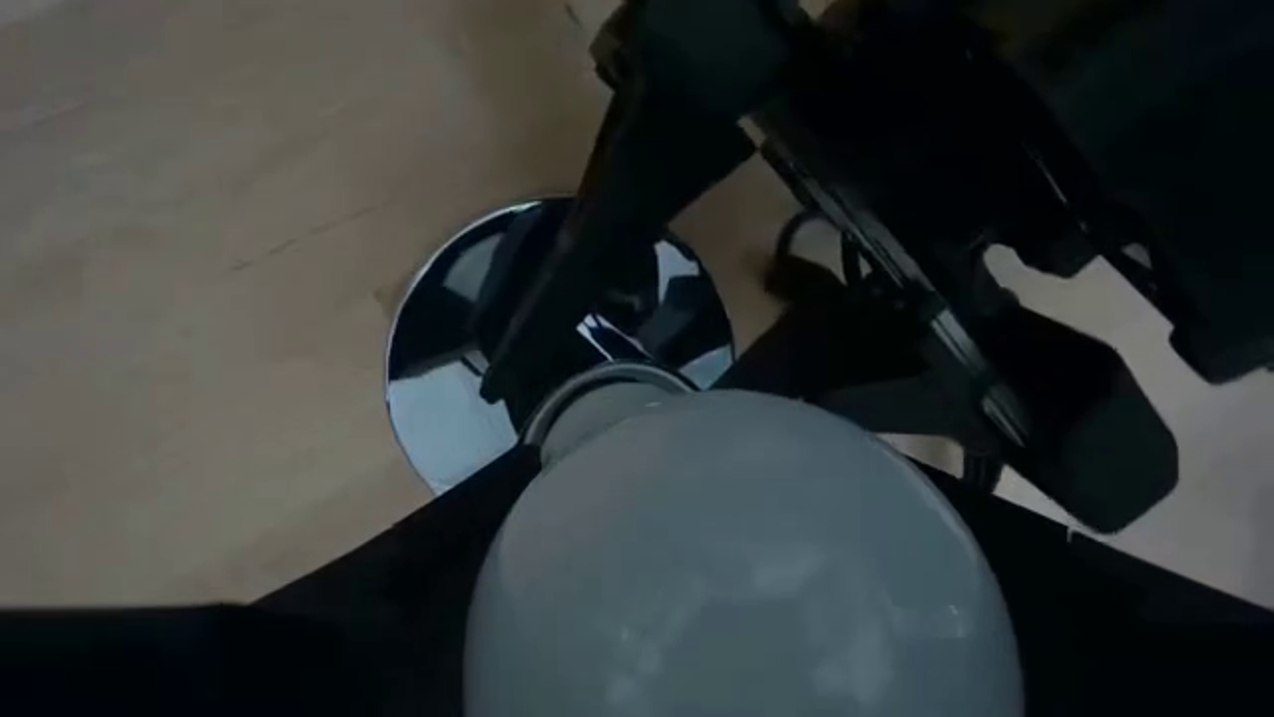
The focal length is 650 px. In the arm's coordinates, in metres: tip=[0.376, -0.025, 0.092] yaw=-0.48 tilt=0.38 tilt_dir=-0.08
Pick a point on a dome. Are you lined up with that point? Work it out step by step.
Dome: at (741, 558)
Going straight down, the gripper lands at: (570, 359)
Offset right in the picture ≈ -0.019 m, ignoring height (the point only appears right of the landing spot because of the viewpoint)
Offset up in the picture ≈ 0.012 m, ignoring height (the point only appears below the landing spot because of the viewpoint)
Picture right, in the arm's axes = (cos(yaw), sin(yaw)) = (cos(-0.48), sin(-0.48)) = (0.887, -0.462)
Picture up, in the arm's axes = (-sin(yaw), cos(yaw)) = (0.462, 0.887)
Move = offset right · picture right + offset up · picture up = -0.019 · (0.887, -0.462) + 0.012 · (0.462, 0.887) = (-0.011, 0.019) m
Target = tip + move = (0.376, -0.025) + (-0.011, 0.019) = (0.365, -0.006) m
Distance to move = √((-0.011)² + 0.019²) = 0.022 m
Lined up (within 0.02 m)? 0.022 ≥ 0.02, so no
